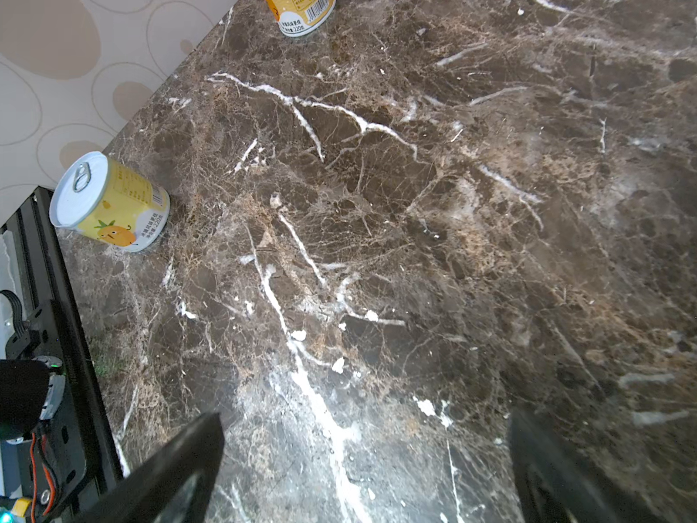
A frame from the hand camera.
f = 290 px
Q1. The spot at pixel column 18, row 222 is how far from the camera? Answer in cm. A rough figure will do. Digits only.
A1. 44

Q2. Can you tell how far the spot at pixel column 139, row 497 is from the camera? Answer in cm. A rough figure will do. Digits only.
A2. 7

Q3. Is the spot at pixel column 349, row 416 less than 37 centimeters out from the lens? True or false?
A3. true

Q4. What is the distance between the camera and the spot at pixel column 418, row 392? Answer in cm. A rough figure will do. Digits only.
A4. 18

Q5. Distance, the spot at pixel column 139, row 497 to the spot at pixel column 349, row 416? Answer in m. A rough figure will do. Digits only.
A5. 0.14

